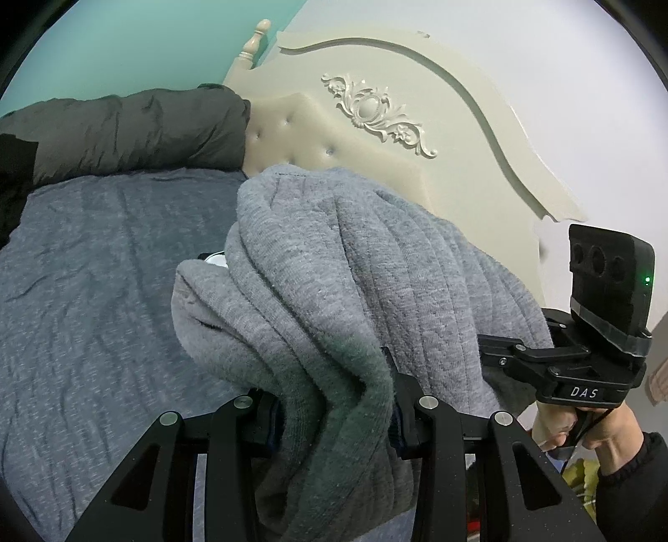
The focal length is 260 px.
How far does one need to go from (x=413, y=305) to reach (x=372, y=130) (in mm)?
508

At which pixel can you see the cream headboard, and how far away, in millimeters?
[418,75], 394 millimeters

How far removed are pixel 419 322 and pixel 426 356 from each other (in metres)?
0.015

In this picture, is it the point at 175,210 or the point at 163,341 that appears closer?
the point at 163,341

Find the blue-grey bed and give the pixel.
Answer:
(96,267)

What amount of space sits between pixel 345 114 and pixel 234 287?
568mm

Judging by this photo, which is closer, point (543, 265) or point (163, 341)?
point (163, 341)

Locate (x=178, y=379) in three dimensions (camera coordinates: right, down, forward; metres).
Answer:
(-0.244, 0.156, 0.326)

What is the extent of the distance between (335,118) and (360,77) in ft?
0.402

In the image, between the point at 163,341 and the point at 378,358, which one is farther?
the point at 163,341

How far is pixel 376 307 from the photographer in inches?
4.17

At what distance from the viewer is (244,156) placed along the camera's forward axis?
742 mm

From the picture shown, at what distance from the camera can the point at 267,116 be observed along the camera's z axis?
0.624 metres

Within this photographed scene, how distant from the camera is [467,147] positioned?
405 mm

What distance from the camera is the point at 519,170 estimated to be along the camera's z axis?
14.28 inches

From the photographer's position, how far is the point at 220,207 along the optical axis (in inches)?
24.08

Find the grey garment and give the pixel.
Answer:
[342,267]

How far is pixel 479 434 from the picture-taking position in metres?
0.061

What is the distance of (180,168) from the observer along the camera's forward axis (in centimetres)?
61.4

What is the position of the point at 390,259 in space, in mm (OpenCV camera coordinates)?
(24, -9, 105)
